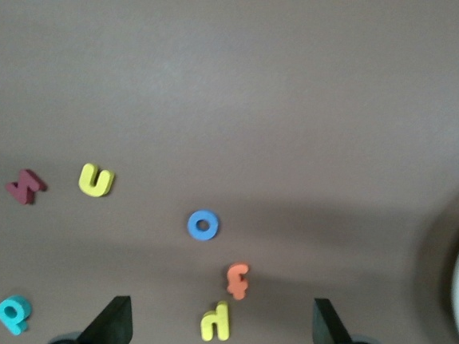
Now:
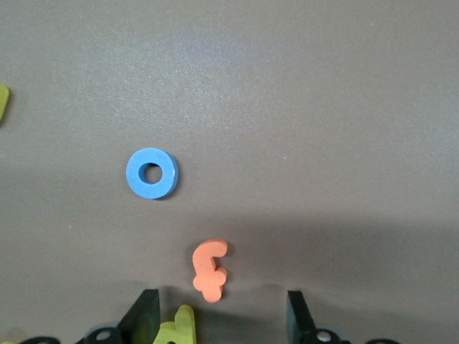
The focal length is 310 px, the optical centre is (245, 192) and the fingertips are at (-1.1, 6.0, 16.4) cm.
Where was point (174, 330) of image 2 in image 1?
[216, 316]
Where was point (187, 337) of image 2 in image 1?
[224, 319]
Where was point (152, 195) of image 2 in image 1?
[203, 238]
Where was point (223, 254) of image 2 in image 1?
[246, 271]
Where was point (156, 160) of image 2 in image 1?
[206, 218]
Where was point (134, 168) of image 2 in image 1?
[192, 223]
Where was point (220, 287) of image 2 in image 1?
[244, 290]
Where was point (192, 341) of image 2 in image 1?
[227, 321]
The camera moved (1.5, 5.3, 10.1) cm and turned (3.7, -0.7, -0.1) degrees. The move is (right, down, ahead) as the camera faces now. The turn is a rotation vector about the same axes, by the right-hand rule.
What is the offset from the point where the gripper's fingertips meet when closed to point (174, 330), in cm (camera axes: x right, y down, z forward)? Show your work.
Match in image 1: (216, 316)
Lens distortion: small
Corrected for the turn = (216, 316) rotated by (-3.7, 0.7, 0.1) degrees = (219, 340)
Disparity in x = 219 - 174 = 45 px
Pixels from centre = 219 - 245 = -26 px
Depth = (focal length × move right - pixels from centre × move ahead) / disparity = (310 × 1.5 - (-26) × 10.1) / 45 = (465 - (-262.6)) / 45 = 727.6 / 45 = 16.2 cm
Right of the camera = (x - centre x) × depth / focal length = (174 - 245) × 16.2 / 310 = -3.7 cm
Down from the camera = (y - centre y) × depth / focal length = (330 - 192) × 16.2 / 310 = 7.2 cm
Offset = (right, down, depth) - fingertips = (-3.7, 7.2, 16.2) - (-1.1, 6.0, 16.4) = (-2.6, 1.2, -0.2) cm
Between the fingers? maybe
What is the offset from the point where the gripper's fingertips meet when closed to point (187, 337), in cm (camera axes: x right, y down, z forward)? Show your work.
Match in image 1: (224, 319)
Lens distortion: small
Corrected for the turn = (224, 319) rotated by (-3.7, 0.7, 0.1) degrees = (227, 343)
Disparity in x = 227 - 187 = 40 px
Pixels from centre = 227 - 245 = -18 px
Depth = (focal length × move right - pixels from centre × move ahead) / disparity = (310 × 1.5 - (-18) × 10.1) / 40 = (465 - (-181.8)) / 40 = 646.8 / 40 = 16.2 cm
Right of the camera = (x - centre x) × depth / focal length = (187 - 245) × 16.2 / 310 = -3.0 cm
Down from the camera = (y - centre y) × depth / focal length = (337 - 192) × 16.2 / 310 = 7.6 cm
Offset = (right, down, depth) - fingertips = (-3.0, 7.6, 16.2) - (-1.1, 6.0, 16.4) = (-1.9, 1.6, -0.2) cm
Between the fingers? maybe
